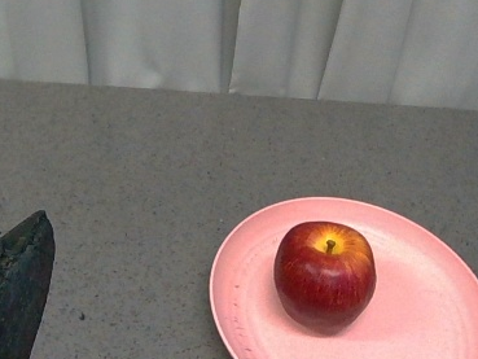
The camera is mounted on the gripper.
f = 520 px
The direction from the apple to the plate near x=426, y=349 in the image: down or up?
down
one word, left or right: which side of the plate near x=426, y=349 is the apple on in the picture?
left
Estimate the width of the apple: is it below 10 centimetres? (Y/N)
Y
